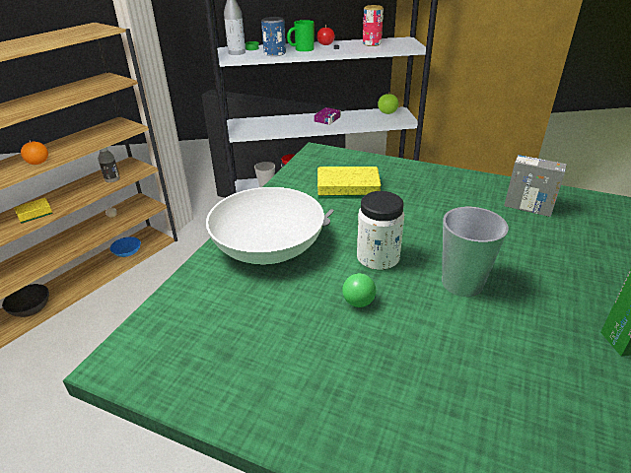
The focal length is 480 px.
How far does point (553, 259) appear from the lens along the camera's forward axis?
0.695 metres

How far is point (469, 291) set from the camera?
0.627 m

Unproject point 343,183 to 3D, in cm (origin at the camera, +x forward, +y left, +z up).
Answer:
(83.0, -4.8, 9.1)

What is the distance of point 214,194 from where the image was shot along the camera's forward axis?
2.477m

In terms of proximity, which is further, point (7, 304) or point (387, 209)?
point (7, 304)

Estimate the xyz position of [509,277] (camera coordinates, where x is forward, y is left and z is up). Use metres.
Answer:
(0.665, -0.268, -0.057)

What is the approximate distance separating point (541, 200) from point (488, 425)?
42.9cm

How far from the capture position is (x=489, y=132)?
1904 mm

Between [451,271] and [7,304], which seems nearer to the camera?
[451,271]

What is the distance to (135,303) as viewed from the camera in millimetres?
1830

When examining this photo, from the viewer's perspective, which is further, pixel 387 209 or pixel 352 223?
pixel 352 223

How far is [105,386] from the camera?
52.8 cm

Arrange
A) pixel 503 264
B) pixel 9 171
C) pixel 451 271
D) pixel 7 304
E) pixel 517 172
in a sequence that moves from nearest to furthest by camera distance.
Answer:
1. pixel 451 271
2. pixel 503 264
3. pixel 517 172
4. pixel 9 171
5. pixel 7 304

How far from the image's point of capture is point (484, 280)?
2.042 ft

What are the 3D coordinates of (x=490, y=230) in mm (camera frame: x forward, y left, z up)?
(626, -228, 8)

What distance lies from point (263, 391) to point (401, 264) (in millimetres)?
279

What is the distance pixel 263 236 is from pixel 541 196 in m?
0.449

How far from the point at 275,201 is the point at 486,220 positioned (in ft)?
1.070

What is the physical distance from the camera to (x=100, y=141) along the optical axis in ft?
5.716

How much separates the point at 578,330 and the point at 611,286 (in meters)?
0.112

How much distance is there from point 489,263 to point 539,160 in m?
0.270

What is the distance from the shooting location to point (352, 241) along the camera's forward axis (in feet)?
2.421

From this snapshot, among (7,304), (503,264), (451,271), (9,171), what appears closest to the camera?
(451,271)
